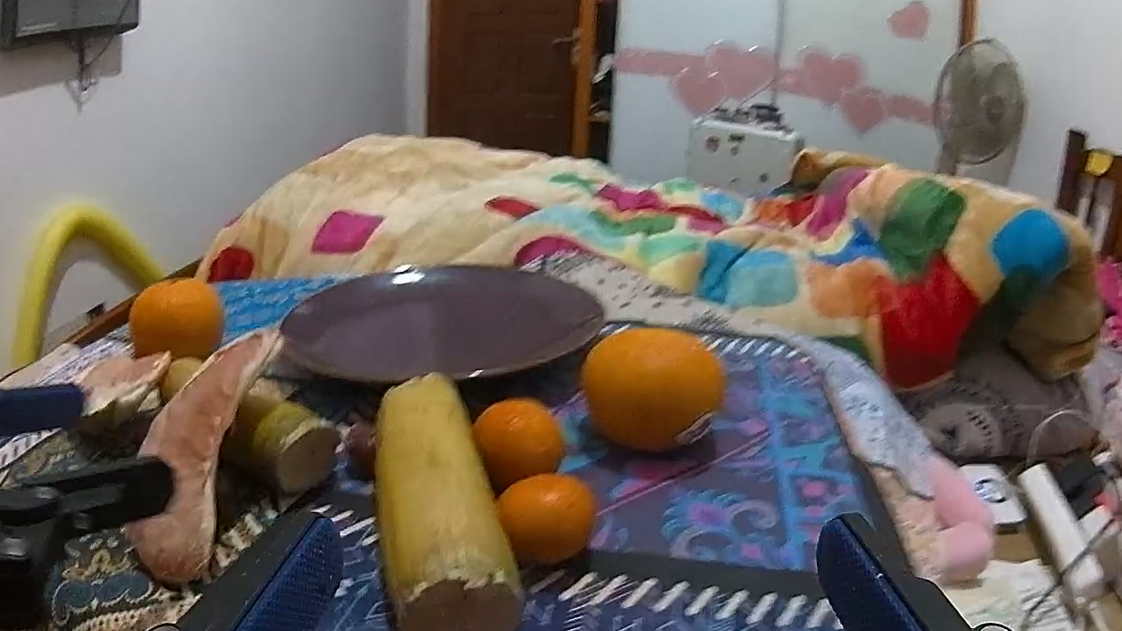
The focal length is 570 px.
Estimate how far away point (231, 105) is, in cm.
137.1
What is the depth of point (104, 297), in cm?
103.4
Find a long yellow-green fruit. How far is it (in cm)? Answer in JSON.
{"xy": [450, 572], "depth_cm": 13.1}
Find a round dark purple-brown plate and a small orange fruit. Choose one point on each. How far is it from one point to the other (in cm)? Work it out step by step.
Round dark purple-brown plate: pixel (456, 321), depth ~ 34.2 cm
Small orange fruit: pixel (547, 514), depth ~ 17.0 cm
Gap in the image plane ~ 9.8 cm
Depth gap = 34.2 - 17.0 = 17.2 cm
Distance = sqrt(gap in the image plane**2 + depth gap**2) = sqrt(9.8**2 + 17.2**2) = 19.8 cm
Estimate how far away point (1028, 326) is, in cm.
52.5
